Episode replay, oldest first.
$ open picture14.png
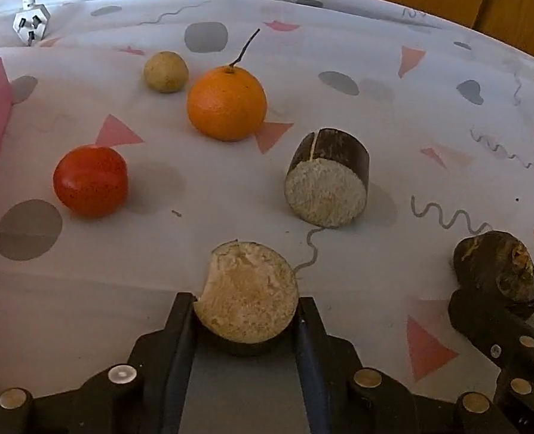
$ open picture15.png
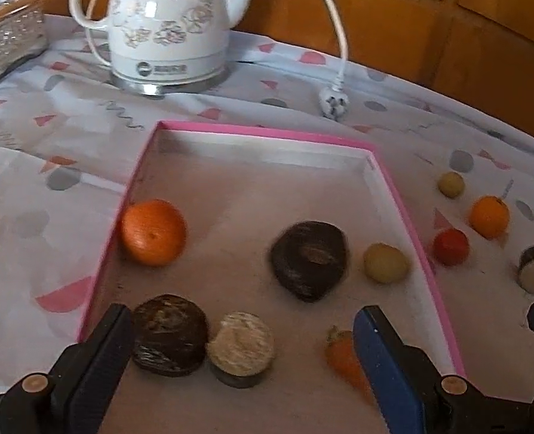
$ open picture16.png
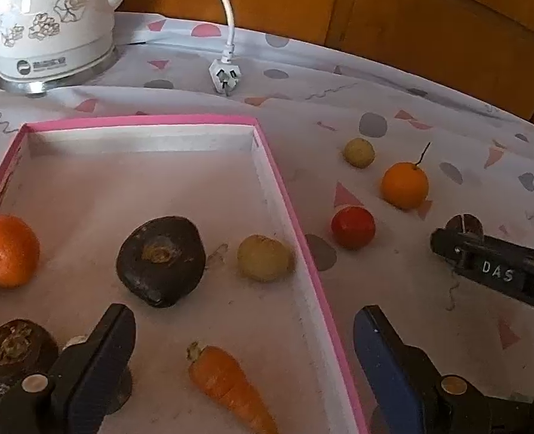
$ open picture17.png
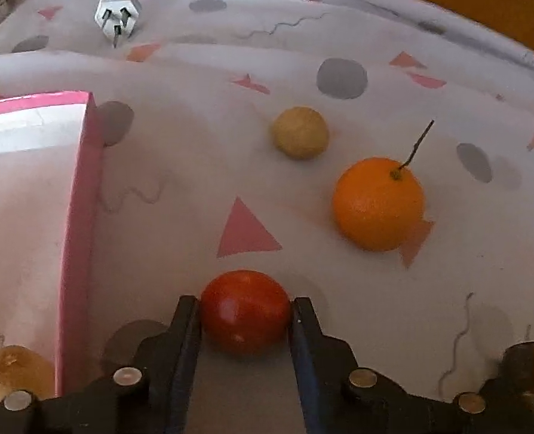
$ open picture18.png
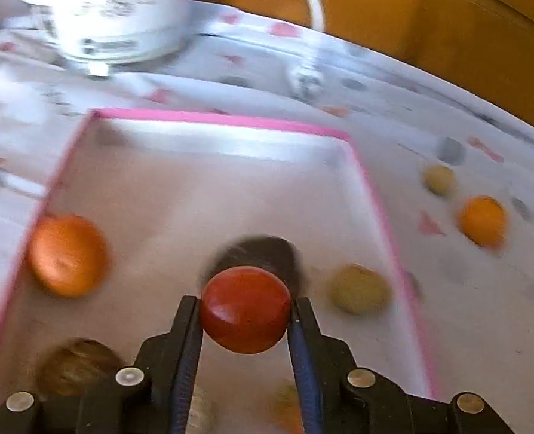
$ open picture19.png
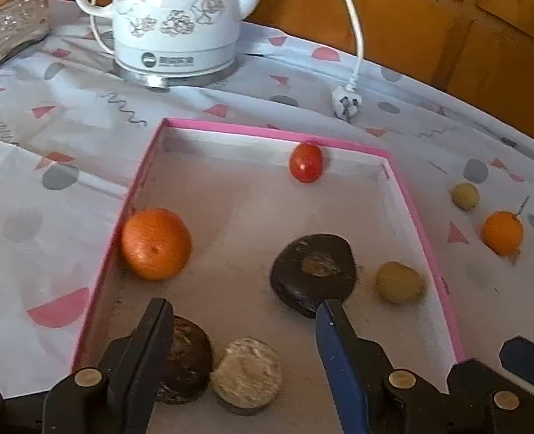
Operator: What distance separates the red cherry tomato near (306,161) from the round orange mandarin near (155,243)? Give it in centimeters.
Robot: About 14 cm apart.
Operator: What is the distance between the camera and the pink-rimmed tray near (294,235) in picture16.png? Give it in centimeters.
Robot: I'd estimate 20 cm.
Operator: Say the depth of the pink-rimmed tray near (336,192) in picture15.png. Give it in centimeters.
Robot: Approximately 29 cm.
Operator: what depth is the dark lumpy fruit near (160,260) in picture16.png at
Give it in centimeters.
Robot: The camera is 18 cm from the dark lumpy fruit near (160,260) in picture16.png.
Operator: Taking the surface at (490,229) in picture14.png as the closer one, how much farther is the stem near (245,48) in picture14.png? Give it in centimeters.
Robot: 6 cm behind.
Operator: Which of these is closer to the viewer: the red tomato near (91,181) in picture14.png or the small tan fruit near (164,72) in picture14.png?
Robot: It looks like the red tomato is nearer.
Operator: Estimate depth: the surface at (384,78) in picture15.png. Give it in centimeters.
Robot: It's about 46 cm away.
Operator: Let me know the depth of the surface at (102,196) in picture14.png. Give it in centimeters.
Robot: Close to 13 cm.
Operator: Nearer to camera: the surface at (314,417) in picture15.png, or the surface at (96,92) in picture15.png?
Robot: The closer one is the surface at (314,417) in picture15.png.
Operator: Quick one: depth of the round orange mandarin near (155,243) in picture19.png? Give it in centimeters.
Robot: Roughly 18 cm from the viewpoint.
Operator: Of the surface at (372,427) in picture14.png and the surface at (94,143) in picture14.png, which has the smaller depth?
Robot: The surface at (372,427) in picture14.png, by the look of it.
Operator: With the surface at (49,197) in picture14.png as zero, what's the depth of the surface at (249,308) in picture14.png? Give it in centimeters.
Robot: Approximately -3 cm.
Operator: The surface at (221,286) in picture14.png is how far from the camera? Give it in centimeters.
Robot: It's about 11 cm away.
